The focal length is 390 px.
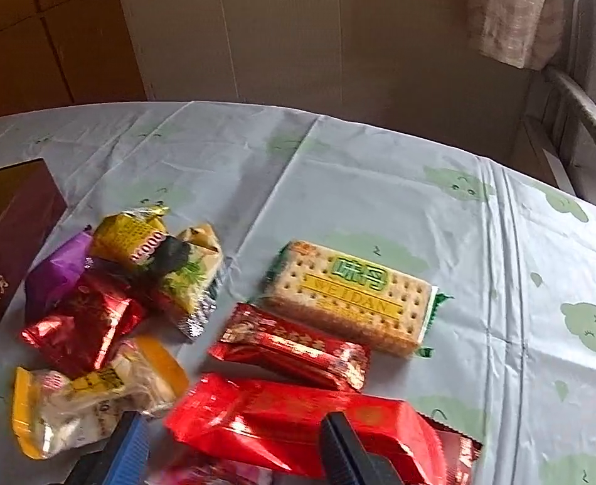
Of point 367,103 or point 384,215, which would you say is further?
point 367,103

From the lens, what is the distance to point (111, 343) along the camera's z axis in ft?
0.62

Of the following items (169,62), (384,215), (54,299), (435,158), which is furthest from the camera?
(169,62)

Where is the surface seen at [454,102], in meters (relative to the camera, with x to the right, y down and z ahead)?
(0.515, -0.468, 1.128)

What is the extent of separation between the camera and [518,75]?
3.195 feet

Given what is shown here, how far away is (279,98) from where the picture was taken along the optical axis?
1.35m

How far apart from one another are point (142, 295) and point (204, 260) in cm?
4.6

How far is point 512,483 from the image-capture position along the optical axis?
151mm

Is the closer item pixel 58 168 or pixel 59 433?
pixel 59 433

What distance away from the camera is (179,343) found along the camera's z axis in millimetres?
206

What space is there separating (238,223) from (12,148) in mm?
413

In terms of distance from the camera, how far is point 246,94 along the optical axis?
1.37 meters

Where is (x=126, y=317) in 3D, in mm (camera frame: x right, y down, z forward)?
(-100, 42, 207)

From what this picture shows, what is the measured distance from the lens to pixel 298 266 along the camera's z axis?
0.23 meters

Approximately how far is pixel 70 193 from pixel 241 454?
0.30 metres

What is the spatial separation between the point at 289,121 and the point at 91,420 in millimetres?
347

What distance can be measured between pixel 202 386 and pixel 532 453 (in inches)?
7.28

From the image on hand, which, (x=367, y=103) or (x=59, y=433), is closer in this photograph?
(x=59, y=433)

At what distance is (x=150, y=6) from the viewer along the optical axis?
1185 mm

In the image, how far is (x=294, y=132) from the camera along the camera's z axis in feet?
1.25

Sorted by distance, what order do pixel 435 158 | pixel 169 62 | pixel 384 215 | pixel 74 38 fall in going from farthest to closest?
pixel 169 62
pixel 74 38
pixel 435 158
pixel 384 215

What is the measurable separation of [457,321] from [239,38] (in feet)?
4.23

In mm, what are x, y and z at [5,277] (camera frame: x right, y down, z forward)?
(-211, 17, 222)
